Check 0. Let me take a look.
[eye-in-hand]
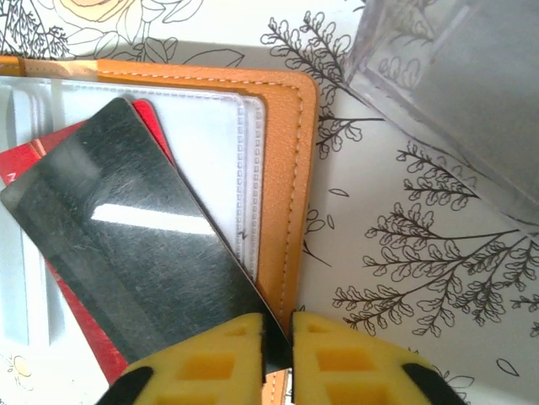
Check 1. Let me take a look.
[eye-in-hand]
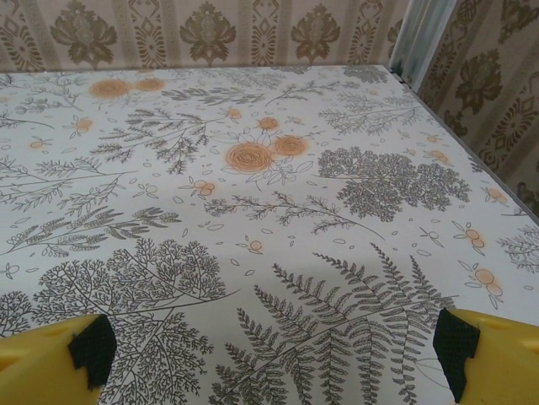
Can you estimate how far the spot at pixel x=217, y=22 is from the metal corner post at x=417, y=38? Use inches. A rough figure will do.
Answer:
10
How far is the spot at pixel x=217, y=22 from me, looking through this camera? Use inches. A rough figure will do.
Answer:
15
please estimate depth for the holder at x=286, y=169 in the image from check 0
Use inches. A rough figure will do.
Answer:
3
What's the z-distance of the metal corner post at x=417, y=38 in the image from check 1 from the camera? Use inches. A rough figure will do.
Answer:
17
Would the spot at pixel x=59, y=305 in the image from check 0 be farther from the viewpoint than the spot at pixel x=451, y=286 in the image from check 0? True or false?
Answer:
true
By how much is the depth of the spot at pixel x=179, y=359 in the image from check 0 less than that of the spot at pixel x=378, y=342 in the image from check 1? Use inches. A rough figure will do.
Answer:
5
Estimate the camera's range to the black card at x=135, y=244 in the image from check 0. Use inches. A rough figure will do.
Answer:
4
